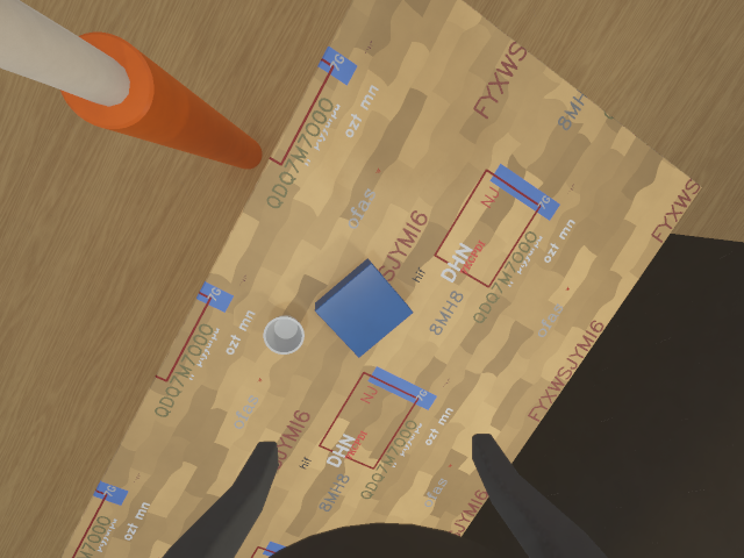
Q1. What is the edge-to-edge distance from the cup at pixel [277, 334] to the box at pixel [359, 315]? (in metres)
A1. 0.023

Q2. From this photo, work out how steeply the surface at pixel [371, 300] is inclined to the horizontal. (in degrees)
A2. 0

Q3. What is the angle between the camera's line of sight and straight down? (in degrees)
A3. 15

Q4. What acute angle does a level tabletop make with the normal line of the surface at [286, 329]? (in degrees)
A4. 90

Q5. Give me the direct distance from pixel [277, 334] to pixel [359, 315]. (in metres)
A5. 0.108

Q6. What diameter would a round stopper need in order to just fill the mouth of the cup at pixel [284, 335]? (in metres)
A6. 0.042

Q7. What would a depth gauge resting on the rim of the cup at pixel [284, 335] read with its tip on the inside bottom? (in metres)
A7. 0.026

